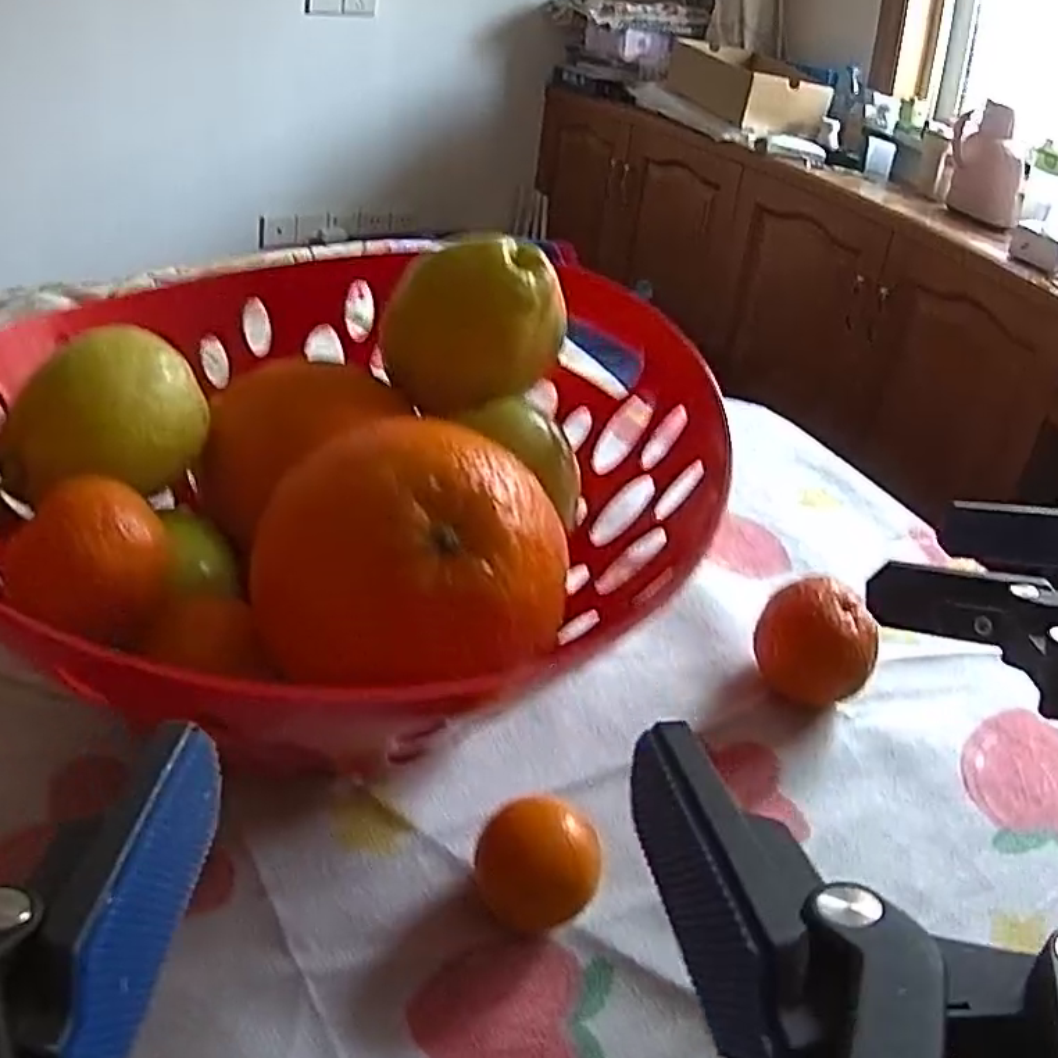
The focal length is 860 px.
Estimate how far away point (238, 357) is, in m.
0.328
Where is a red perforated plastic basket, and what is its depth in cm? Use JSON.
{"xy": [635, 489], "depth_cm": 26.6}
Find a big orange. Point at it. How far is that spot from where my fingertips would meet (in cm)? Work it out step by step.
Where the fingertips would meet: pixel (431, 741), depth ≈ 13.1 cm
Big orange: pixel (408, 551), depth ≈ 17.1 cm
Ahead = object depth - fingertip depth = 17.1 - 13.1 = 4.0 cm
Right of the fingertips ≈ -0.5 cm
Down from the fingertips ≈ -2.8 cm
Straight-line distance = sqrt(ahead^2 + right^2 + down^2) = sqrt(4.0^2 + (-0.5)^2 + (-2.8)^2) = 4.9 cm
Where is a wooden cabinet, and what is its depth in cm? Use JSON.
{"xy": [829, 253], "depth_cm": 138.3}
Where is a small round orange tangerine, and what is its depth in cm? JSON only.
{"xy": [538, 864], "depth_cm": 19.1}
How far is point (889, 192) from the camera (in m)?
1.352
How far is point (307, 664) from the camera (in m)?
0.182
